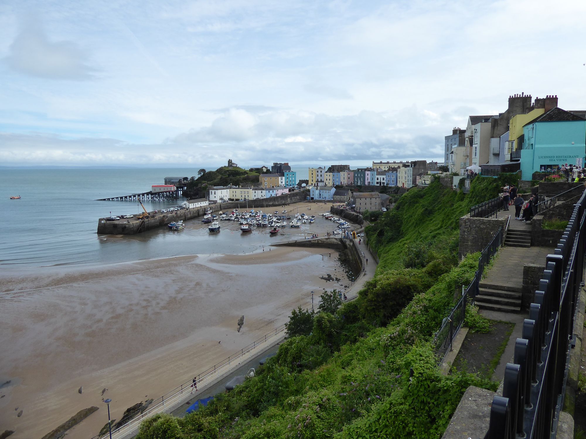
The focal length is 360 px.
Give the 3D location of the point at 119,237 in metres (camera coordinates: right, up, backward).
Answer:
(-25.18, -2.66, -52.22)

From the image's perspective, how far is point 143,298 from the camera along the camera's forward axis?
26.4 metres

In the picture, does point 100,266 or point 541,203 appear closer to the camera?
point 541,203

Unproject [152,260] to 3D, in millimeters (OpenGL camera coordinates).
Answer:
(-14993, -4371, -38438)

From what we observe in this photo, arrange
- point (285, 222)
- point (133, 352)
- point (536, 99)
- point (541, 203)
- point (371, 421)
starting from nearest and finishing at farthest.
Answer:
1. point (371, 421)
2. point (541, 203)
3. point (133, 352)
4. point (536, 99)
5. point (285, 222)

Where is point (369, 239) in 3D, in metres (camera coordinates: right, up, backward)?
(8.41, -2.16, -39.28)

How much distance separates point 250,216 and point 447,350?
2651 inches

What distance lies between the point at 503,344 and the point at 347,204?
74.0m

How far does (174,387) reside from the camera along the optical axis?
16.0 m

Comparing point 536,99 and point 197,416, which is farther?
point 536,99

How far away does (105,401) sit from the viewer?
13.4 meters

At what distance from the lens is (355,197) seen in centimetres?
7312

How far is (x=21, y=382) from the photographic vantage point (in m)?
16.8

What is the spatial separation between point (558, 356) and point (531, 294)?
19.2 feet

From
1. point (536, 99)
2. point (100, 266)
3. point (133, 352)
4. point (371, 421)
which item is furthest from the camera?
point (100, 266)

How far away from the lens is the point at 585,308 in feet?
15.5

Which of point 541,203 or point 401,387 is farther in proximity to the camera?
point 541,203

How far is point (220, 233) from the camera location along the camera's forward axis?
186ft

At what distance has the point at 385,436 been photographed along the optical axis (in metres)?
5.67

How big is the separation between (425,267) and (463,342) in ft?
30.0

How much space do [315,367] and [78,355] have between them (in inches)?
546

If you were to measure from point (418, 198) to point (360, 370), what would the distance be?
30119 mm

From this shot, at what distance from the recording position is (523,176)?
2230cm
